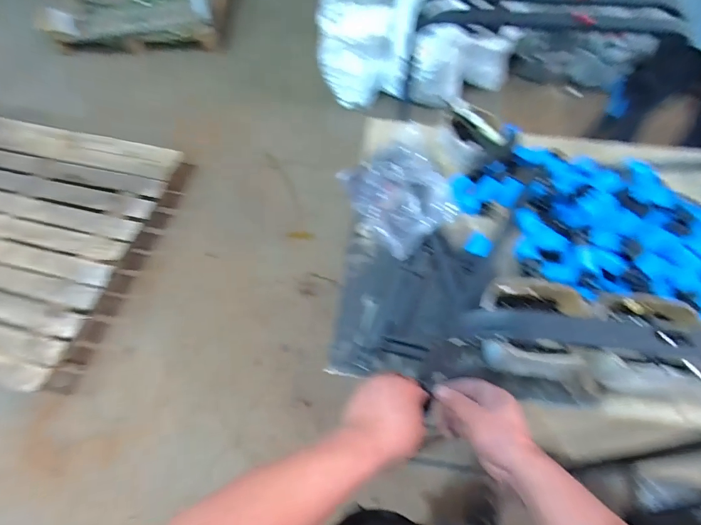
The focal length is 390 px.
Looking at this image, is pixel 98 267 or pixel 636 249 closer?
pixel 636 249

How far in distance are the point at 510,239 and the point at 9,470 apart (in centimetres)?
173.8

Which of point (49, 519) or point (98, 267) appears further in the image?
point (98, 267)

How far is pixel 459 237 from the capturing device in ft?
2.596

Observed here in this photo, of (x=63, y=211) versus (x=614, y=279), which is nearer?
(x=614, y=279)

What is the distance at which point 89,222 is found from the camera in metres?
1.702

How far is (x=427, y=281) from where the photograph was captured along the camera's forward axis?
0.757 m

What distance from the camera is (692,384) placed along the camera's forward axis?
611 millimetres

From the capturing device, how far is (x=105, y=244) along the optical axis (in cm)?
163.7

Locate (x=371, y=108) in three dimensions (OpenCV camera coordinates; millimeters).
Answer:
(137, -1007, 2536)

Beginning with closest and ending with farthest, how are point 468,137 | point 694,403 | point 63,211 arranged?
1. point 694,403
2. point 468,137
3. point 63,211

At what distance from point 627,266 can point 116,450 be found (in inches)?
63.92

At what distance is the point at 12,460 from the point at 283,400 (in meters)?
0.921

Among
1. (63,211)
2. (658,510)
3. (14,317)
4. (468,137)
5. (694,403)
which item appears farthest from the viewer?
(63,211)

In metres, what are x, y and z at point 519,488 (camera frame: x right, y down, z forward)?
(0.189, 0.253, 0.433)

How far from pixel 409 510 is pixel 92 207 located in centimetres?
176.5

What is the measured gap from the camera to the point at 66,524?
1.286 meters

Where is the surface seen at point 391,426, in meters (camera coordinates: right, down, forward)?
(0.046, 0.184, 0.433)

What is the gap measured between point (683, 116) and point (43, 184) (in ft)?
10.082

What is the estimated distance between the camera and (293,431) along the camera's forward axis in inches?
54.19

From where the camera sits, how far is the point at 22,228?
1683 mm

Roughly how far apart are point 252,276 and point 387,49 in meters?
1.620

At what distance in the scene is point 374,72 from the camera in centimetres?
231.6
